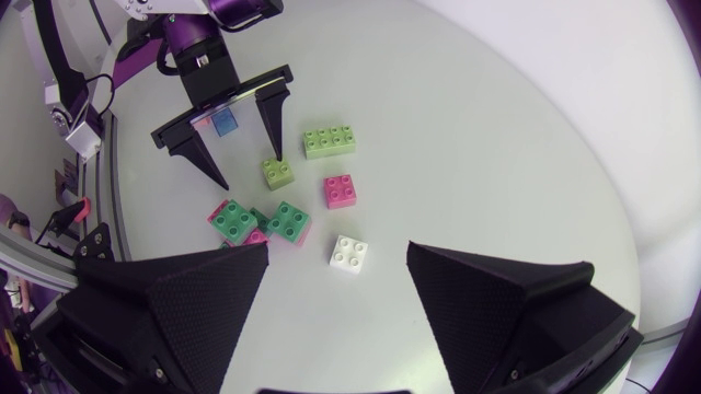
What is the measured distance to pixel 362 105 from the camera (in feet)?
1.197

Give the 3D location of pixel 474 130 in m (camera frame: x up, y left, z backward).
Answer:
(0.087, -0.216, -0.358)

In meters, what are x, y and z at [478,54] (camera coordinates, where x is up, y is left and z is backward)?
(0.320, -0.336, -0.485)

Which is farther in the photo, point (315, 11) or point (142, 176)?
point (315, 11)

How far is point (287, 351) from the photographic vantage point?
0.209m

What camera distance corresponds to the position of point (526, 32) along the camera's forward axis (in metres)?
0.394

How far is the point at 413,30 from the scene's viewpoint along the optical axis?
508 mm

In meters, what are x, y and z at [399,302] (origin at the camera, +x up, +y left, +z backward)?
(-0.125, -0.061, -0.239)

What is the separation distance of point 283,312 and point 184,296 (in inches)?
8.14

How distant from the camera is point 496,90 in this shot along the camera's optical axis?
0.420m

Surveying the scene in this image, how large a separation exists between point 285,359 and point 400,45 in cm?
57.1

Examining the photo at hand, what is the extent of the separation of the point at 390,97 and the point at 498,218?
0.803ft

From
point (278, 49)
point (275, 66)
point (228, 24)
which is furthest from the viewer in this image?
point (278, 49)

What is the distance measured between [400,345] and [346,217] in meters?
0.156

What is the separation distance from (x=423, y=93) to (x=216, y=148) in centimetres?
33.9

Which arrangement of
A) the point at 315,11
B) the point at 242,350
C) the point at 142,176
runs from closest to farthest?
1. the point at 242,350
2. the point at 142,176
3. the point at 315,11

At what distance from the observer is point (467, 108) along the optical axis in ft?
1.247

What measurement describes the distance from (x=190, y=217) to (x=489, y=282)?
1.034 feet

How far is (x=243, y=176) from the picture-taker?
0.300 meters

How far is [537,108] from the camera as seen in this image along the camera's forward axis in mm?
412

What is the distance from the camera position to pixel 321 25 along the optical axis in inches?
19.27

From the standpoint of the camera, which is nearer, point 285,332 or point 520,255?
point 285,332
